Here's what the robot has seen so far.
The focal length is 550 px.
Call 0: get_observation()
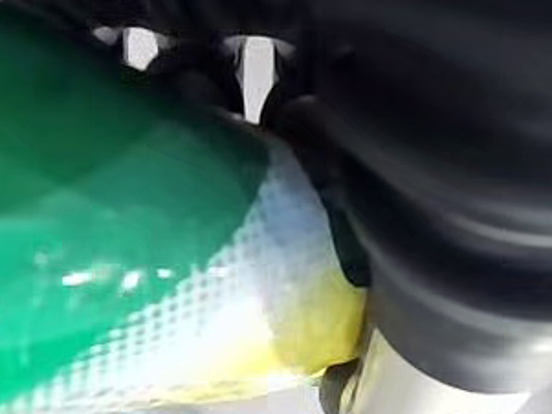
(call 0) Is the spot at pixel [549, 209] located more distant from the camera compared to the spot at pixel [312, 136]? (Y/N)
N
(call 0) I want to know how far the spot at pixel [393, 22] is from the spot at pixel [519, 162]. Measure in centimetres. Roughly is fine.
2 centimetres
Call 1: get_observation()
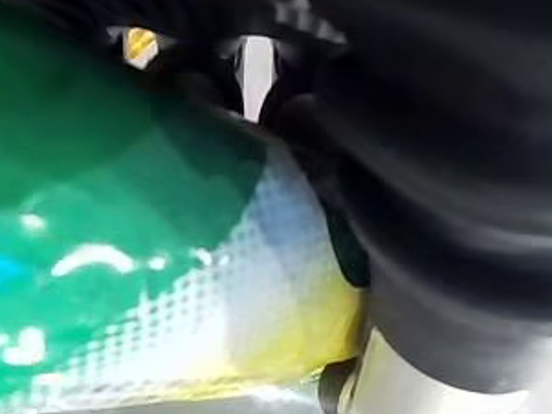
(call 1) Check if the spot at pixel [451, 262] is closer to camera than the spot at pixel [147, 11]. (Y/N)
Y
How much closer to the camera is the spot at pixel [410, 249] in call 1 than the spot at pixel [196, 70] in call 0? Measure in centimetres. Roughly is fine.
4 centimetres
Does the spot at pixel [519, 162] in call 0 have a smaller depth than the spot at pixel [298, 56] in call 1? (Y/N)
Y
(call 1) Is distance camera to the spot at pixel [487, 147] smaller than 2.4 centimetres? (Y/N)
N
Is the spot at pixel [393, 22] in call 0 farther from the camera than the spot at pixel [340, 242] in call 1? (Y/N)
N
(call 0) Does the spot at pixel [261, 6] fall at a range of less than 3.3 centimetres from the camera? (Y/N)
N
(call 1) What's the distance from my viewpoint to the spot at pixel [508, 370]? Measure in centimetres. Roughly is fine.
8 centimetres
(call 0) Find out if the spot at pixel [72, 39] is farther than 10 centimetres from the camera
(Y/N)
N
